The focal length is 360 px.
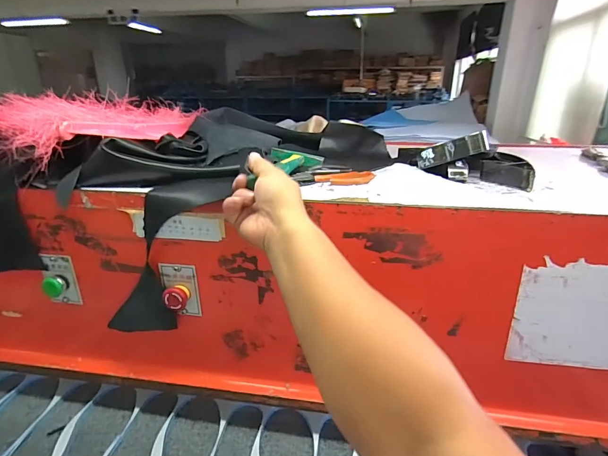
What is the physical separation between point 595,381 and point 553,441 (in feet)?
0.402

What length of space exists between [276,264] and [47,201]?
438mm

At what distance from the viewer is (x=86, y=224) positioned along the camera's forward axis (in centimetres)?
56.6

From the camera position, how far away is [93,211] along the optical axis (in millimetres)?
553

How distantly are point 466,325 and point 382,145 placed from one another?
41.6 cm

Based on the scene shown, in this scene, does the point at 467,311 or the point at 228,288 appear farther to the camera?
the point at 228,288

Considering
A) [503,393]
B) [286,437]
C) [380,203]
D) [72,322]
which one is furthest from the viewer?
[72,322]

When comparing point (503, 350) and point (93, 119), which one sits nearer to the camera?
point (503, 350)

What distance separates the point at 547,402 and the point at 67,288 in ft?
2.644

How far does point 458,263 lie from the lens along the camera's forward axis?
0.480 metres

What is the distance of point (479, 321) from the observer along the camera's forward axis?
50.3 centimetres

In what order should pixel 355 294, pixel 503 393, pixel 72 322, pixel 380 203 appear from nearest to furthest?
pixel 355 294, pixel 380 203, pixel 503 393, pixel 72 322

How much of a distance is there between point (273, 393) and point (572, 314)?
0.449m

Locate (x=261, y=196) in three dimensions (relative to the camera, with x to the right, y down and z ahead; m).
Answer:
(-0.045, -0.033, 0.381)

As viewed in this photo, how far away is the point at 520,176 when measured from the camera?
53.5 centimetres

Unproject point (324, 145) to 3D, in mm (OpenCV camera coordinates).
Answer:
(46, -184, 805)

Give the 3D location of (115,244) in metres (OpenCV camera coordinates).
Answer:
(-0.299, 0.025, 0.579)

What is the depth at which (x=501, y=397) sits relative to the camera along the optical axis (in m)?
0.555

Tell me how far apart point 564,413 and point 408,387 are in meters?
0.526

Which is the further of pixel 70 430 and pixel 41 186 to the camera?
pixel 70 430

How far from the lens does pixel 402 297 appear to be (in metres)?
0.504

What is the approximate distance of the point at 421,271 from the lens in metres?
0.490

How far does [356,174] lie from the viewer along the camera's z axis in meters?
0.599
